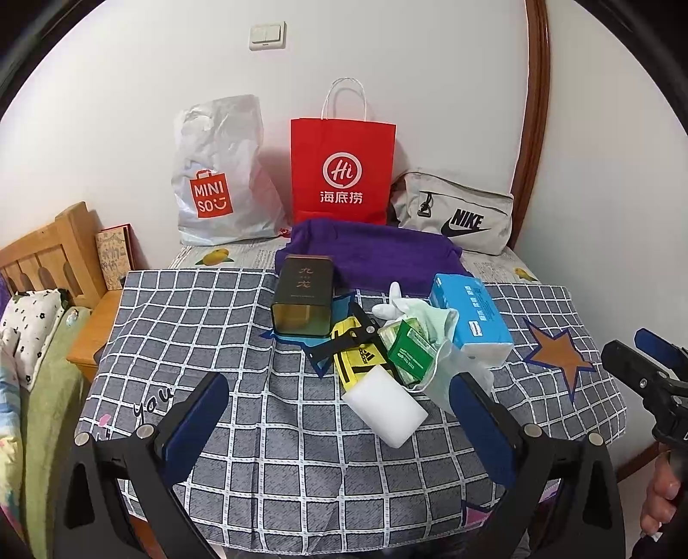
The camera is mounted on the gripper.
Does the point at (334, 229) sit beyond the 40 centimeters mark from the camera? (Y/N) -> Y
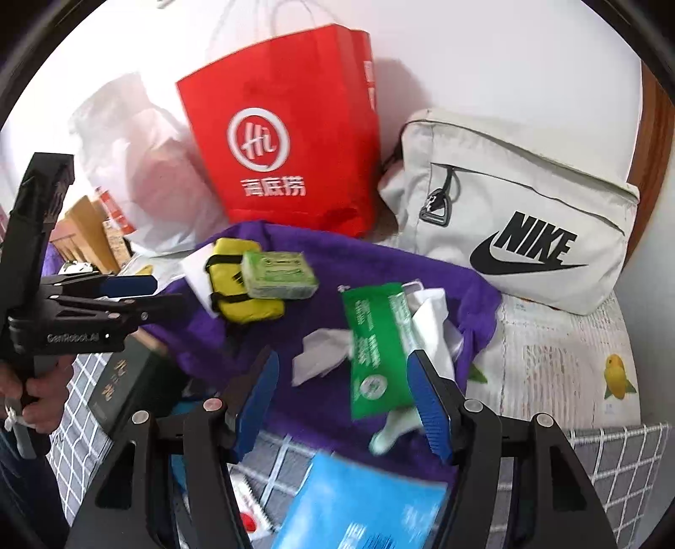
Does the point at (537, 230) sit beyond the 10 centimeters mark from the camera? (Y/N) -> Y
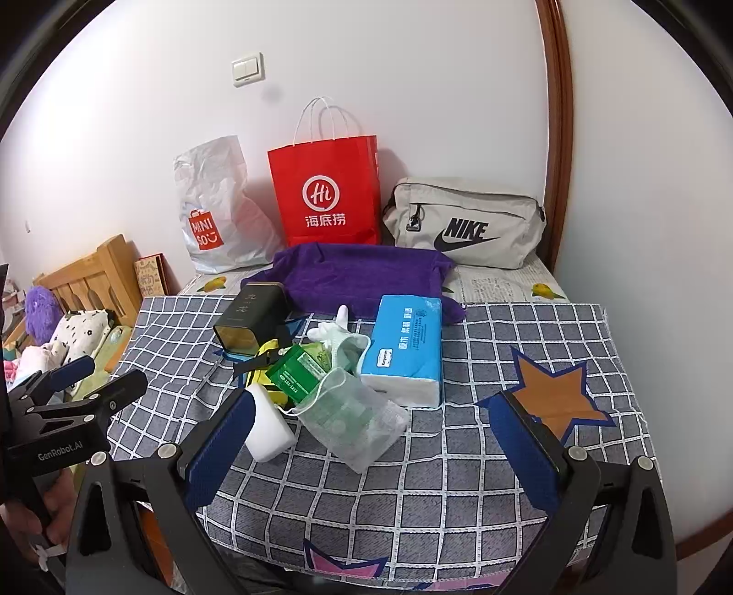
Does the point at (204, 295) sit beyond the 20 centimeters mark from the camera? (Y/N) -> Y
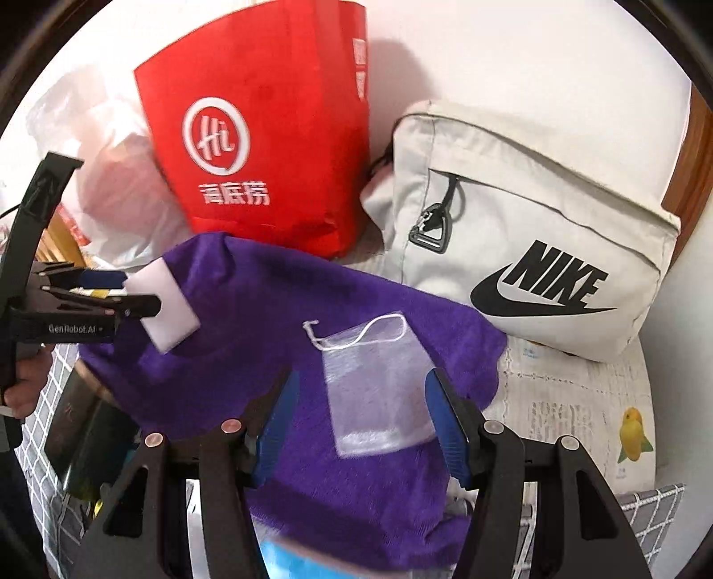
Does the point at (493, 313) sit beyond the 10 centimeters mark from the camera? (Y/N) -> Y
